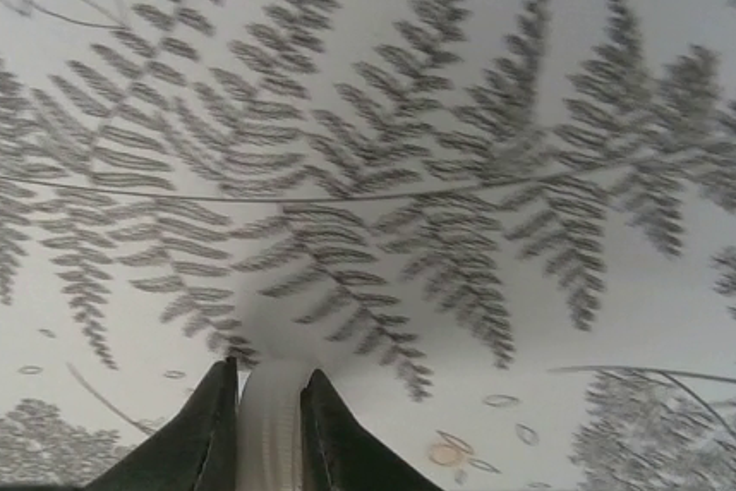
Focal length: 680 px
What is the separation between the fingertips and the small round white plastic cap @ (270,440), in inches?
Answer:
0.5 inches
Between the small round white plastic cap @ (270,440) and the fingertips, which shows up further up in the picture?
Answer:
the fingertips
